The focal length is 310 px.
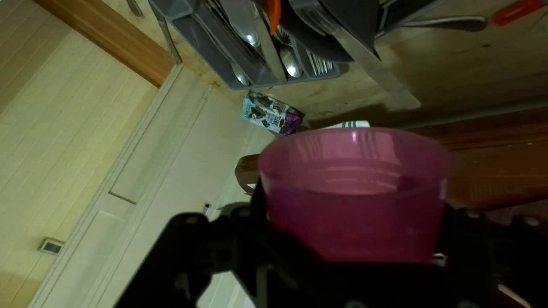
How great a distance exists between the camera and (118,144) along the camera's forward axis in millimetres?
2502

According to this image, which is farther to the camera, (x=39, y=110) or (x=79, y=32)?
(x=79, y=32)

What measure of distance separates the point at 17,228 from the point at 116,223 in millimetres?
963

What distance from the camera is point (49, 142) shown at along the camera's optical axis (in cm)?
221.0

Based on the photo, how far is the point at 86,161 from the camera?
2.333m

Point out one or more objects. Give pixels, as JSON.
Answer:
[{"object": "pink translucent plastic cup", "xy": [350, 226]}]

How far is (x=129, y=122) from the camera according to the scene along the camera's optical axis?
259.1 centimetres

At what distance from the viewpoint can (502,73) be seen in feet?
1.528

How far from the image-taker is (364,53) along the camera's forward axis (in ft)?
1.021

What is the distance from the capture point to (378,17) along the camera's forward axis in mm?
341

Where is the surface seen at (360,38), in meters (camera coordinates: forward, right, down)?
(0.301, 0.080, -0.112)

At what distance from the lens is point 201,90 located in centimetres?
206.4

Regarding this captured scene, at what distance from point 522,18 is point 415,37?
0.125 m

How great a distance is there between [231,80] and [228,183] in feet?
4.878

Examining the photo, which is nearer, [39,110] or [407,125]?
[407,125]

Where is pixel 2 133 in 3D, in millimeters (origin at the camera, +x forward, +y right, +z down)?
(2059, -1791, -141)

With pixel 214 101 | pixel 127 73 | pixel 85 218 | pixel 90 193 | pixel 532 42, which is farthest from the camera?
pixel 127 73

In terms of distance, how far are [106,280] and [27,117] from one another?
137.8 cm
